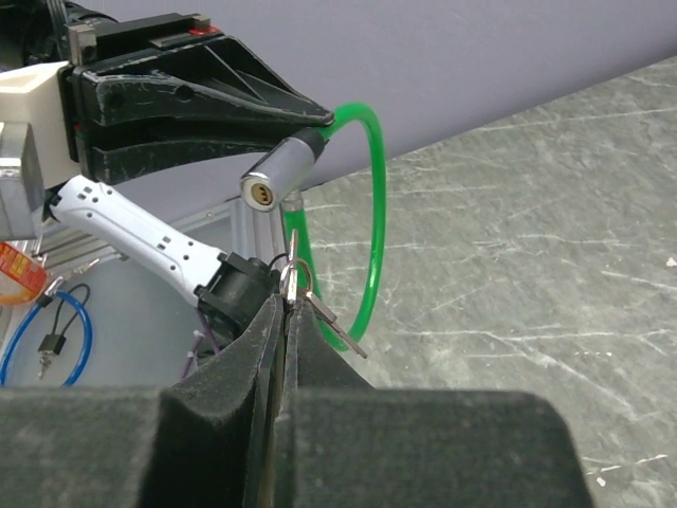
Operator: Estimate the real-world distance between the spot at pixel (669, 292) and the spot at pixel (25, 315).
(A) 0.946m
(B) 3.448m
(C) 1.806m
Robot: A
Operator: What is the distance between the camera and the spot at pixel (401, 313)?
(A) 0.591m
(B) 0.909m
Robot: A
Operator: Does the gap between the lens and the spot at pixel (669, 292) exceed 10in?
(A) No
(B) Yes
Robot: B
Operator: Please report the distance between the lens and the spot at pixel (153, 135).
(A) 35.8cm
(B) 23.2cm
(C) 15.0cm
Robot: B
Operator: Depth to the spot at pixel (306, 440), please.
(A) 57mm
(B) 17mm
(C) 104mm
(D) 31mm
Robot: D
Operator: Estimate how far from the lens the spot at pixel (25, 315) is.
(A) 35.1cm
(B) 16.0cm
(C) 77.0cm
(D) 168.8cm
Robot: C
